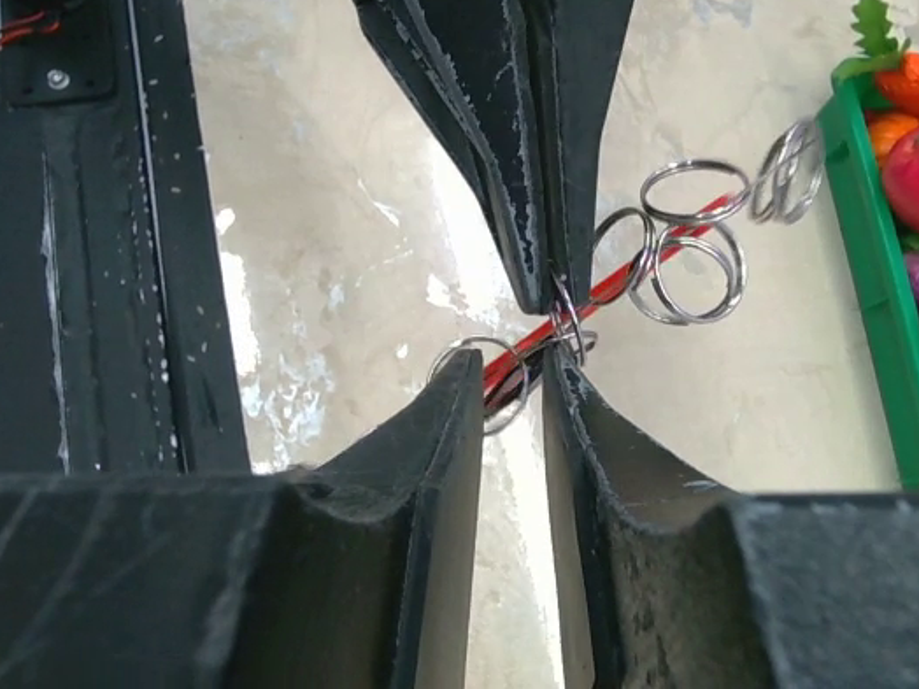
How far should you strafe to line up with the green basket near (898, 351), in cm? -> 26.5 right
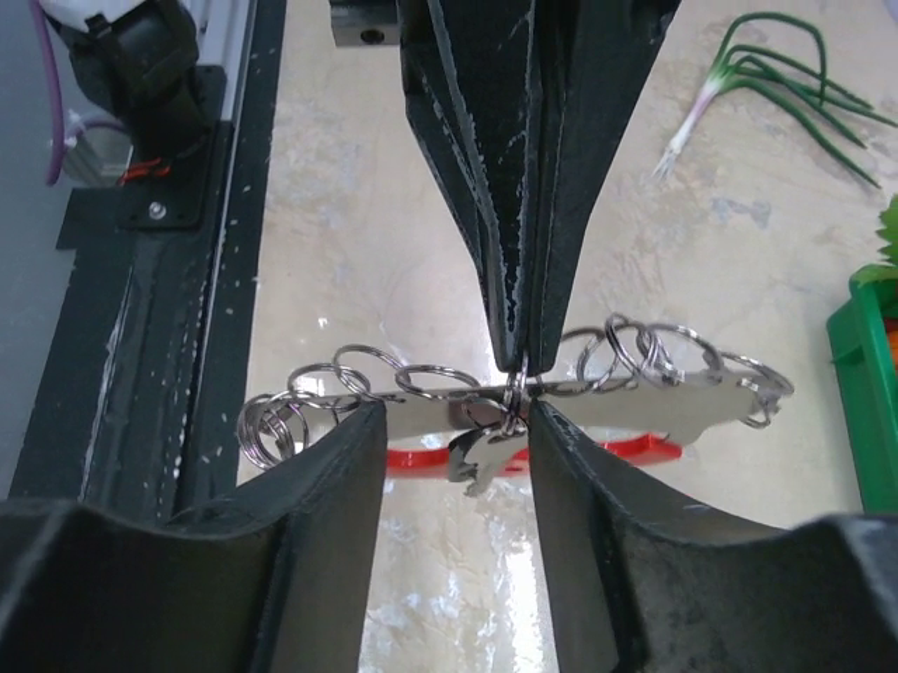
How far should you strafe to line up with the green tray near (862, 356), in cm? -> 30.3 right
